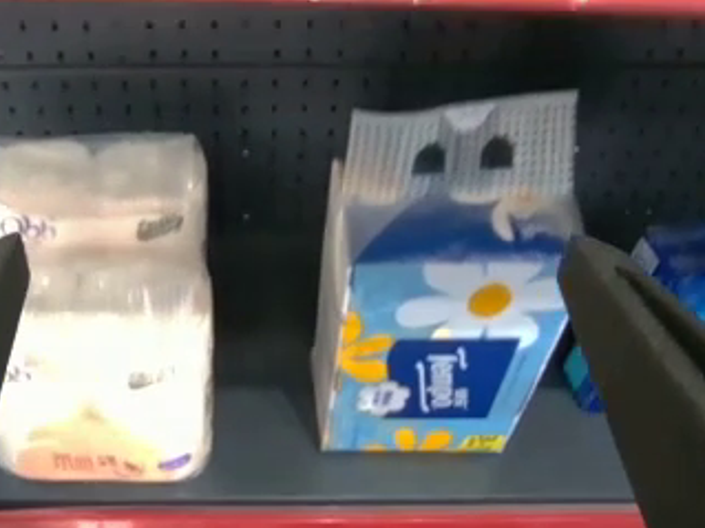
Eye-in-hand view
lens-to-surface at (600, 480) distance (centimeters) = 56.4
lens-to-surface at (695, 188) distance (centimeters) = 72.8
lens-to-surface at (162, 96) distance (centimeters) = 59.1
